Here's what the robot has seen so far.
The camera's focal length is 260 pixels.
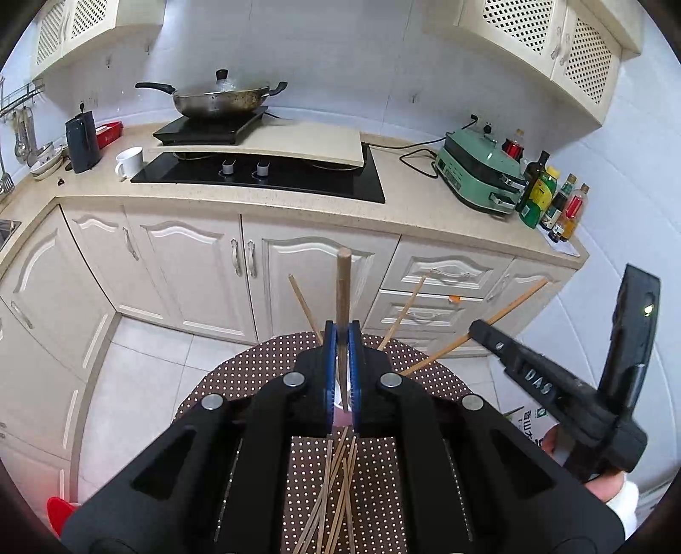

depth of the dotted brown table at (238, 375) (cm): 38.0
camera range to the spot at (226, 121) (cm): 63.2
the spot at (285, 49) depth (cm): 73.9
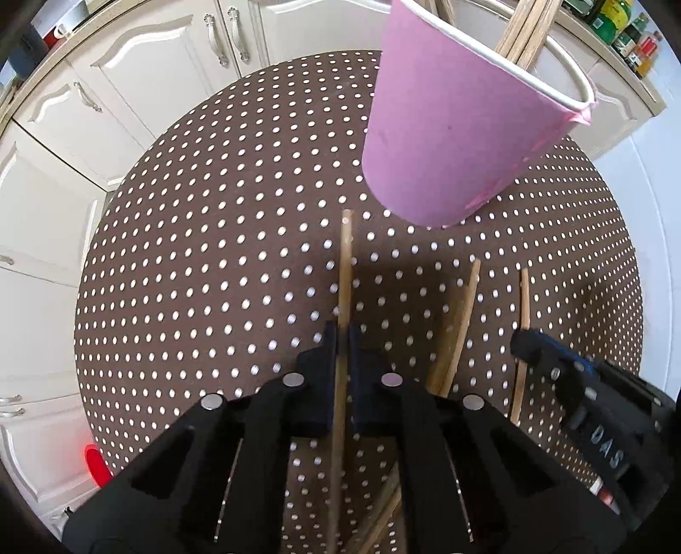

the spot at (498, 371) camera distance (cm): 11.9
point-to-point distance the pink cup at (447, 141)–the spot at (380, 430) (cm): 9.2
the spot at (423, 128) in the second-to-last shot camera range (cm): 97.7
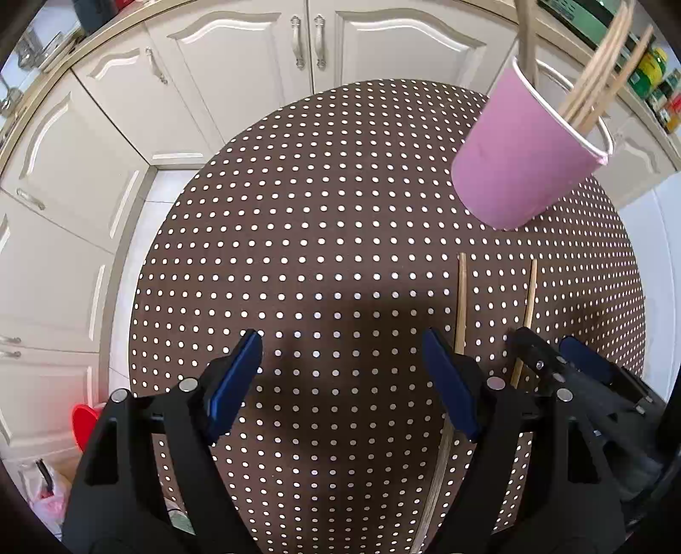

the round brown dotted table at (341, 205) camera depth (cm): 17.8
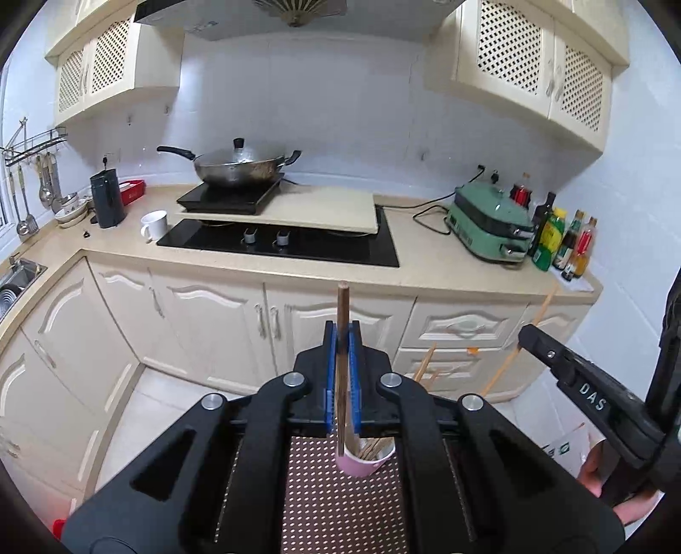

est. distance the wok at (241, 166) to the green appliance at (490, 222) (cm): 77.2
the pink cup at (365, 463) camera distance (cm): 27.0
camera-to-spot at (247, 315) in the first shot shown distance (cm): 92.1
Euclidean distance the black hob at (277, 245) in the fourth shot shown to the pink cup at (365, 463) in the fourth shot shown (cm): 60.3
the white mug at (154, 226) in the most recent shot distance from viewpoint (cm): 69.0
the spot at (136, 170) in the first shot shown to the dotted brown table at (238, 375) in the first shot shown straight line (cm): 69.9
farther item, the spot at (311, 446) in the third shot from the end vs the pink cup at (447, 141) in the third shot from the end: spot at (311, 446) in the third shot from the end
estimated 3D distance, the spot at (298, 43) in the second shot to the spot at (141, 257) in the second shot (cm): 45.4
